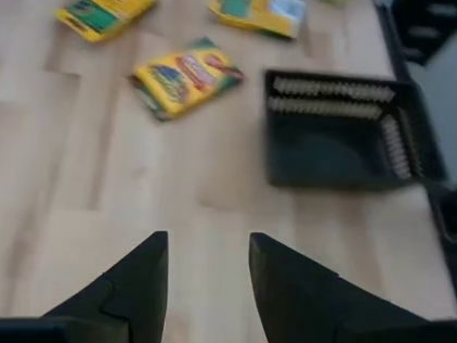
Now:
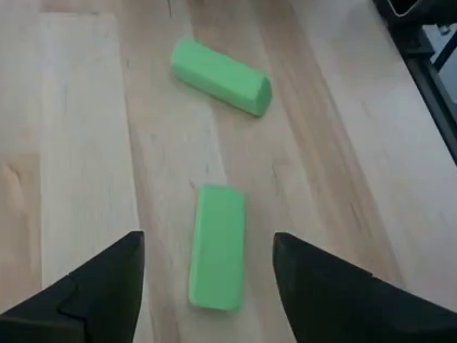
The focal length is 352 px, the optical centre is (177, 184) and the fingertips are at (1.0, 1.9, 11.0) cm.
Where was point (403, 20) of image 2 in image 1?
[453, 243]
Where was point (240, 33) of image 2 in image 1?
[324, 229]
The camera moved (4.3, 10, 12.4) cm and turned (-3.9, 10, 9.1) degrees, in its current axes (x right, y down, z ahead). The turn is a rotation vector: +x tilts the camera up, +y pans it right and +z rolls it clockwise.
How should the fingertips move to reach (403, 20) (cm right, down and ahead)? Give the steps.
Same point in image 1: (453, 243)
Lens distortion: small
Corrected for the turn = (453, 243) rotated by (3.9, -10, -9.1) degrees = (367, 179)
Parallax in y = 179 - 20 = 159 px
Pixels from centre = 179 - 184 = -5 px
Depth = (focal length × move down - pixels from centre × move ahead) / parallax = (352 × 10 - (-5) × 12.4) / 159 = (3520 - (-62)) / 159 = 3582 / 159 = 22.5 cm
Right of the camera ≈ 14.7 cm
Down from the camera ≈ -10.6 cm
Offset = (right, down, depth) - fingertips = (14.7, -10.6, 22.5) - (1.0, 1.9, 11.0) = (13.7, -12.5, 11.5) cm
Would the fingertips close on that exact spot? no
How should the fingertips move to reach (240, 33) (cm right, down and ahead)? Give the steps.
Same point in image 1: (324, 229)
Lens distortion: small
Corrected for the turn = (324, 229) rotated by (3.9, -10, -9.1) degrees = (259, 185)
Parallax in y = 185 - 33 = 152 px
Pixels from centre = 185 - 184 = 1 px
Depth = (focal length × move down - pixels from centre × move ahead) / parallax = (352 × 10 - 1 × 12.4) / 152 = (3520 - 12.4) / 152 = 3507.6 / 152 = 23.1 cm
Right of the camera = (x - centre x) × depth / focal length = (240 - 177) × 23.1 / 352 = 4.1 cm
Down from the camera = (y - centre y) × depth / focal length = (33 - 184) × 23.1 / 352 = -9.9 cm
Offset = (right, down, depth) - fingertips = (4.1, -9.9, 23.1) - (1.0, 1.9, 11.0) = (3.1, -11.8, 12.1) cm
Would the fingertips close on that exact spot? no
